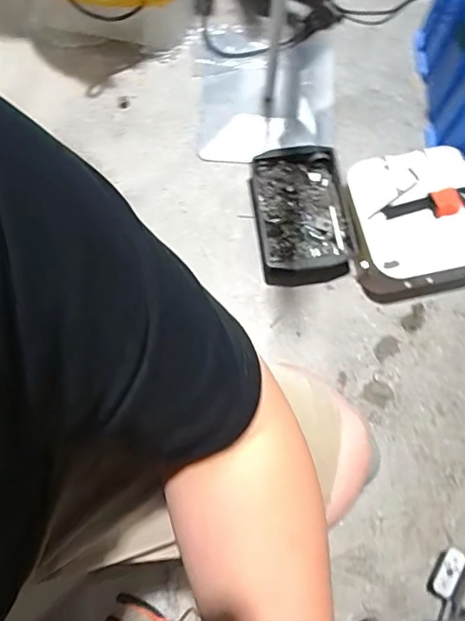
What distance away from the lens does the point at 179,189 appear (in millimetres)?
1017

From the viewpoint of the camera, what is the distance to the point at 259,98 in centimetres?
102.4

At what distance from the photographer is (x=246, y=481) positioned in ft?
0.98

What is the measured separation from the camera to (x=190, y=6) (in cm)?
107.1

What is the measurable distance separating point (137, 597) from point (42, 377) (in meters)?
0.81

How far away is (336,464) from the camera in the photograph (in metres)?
0.37

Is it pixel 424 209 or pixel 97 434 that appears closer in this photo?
pixel 97 434

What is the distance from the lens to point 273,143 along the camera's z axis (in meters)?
1.00

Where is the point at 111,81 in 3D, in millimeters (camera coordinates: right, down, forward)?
(-275, -525, 1076)

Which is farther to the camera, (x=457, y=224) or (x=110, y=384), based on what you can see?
(x=457, y=224)

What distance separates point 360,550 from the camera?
860mm

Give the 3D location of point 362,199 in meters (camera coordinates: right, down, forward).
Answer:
(0.240, -0.208, 0.879)

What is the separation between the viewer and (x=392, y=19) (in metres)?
1.11

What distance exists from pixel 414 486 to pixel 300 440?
66.4 centimetres

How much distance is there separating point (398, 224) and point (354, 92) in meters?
0.39

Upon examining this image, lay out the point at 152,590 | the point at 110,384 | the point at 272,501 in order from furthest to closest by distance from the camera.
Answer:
the point at 152,590 → the point at 272,501 → the point at 110,384

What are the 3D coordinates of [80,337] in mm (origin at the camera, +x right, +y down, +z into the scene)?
(-53, 8, 173)

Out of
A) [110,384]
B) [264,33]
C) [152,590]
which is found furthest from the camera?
[264,33]

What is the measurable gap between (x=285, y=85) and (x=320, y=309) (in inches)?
19.42

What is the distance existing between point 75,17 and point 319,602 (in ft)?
4.27

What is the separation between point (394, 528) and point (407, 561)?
0.166 feet

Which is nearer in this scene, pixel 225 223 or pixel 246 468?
pixel 246 468

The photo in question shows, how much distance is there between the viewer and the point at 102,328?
0.599ft
